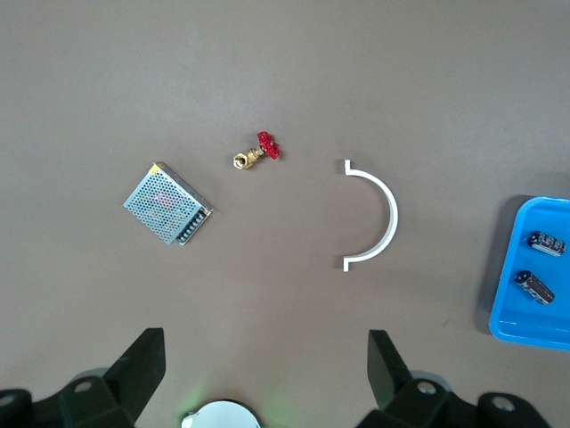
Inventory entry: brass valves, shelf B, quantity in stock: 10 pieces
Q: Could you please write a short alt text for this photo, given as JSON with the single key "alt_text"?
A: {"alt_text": "Overhead view of a grey surface with a perforated metal box, a small brass valve, a curved white handle and a blue tray holding two dark cylinders, with black gripper parts at the bottom edge."}
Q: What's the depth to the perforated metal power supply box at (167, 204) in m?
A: 0.615 m
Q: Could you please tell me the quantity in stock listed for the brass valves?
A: 10 pieces
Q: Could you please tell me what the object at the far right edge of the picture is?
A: A blue plastic tray
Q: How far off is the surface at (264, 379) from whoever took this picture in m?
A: 0.702 m
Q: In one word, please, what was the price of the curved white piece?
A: Unknown
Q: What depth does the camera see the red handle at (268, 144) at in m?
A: 0.573 m
